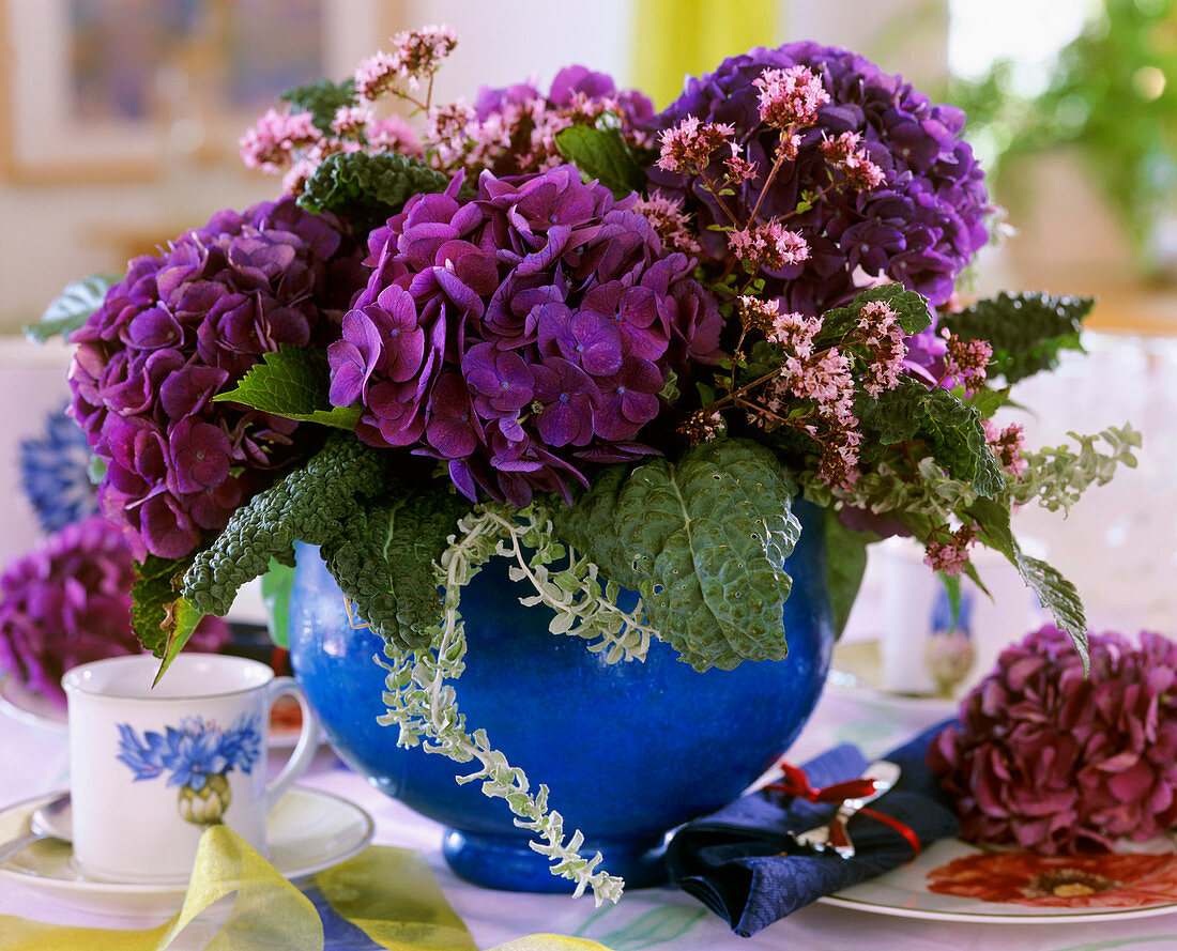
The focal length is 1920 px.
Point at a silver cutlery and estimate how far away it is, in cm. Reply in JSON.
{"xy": [847, 811], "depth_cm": 82.5}
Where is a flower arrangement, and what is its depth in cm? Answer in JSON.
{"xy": [574, 365], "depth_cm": 65.0}
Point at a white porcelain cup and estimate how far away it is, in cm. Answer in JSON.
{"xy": [172, 760], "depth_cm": 77.5}
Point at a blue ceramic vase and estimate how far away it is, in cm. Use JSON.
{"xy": [567, 719], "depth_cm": 72.2}
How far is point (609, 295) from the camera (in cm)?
65.7
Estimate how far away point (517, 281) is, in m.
0.657
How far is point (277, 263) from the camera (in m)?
0.721
